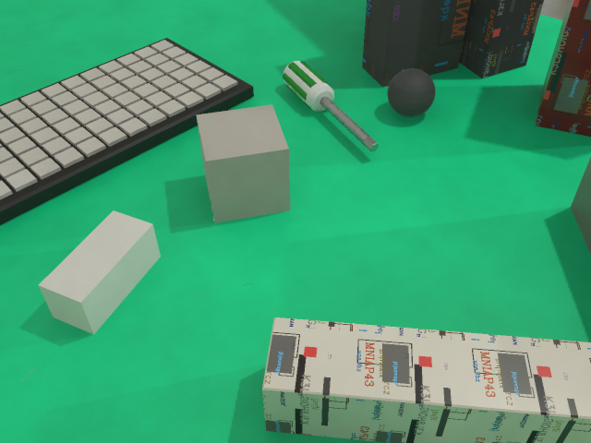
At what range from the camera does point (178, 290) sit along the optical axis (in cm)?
38.2

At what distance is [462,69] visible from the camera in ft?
1.888

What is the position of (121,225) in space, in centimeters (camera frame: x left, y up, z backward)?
(11.0, -0.3, -38.2)

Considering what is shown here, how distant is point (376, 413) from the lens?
11.33 inches

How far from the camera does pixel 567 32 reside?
1.470ft

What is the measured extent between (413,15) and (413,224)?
202 mm

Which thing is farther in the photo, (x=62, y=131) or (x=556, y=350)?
(x=62, y=131)

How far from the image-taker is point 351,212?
1.419 feet

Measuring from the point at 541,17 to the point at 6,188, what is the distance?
55.9 cm

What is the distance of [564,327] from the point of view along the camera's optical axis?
0.358 metres

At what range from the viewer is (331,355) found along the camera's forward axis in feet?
0.973

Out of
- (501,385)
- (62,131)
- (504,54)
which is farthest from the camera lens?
(504,54)

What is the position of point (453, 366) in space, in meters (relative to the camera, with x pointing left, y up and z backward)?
(-0.076, -0.070, -0.291)

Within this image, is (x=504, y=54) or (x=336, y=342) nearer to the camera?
(x=336, y=342)

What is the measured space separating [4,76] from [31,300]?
297mm

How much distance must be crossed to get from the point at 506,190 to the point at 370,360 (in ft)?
0.704

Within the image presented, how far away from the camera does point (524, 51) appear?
22.24 inches
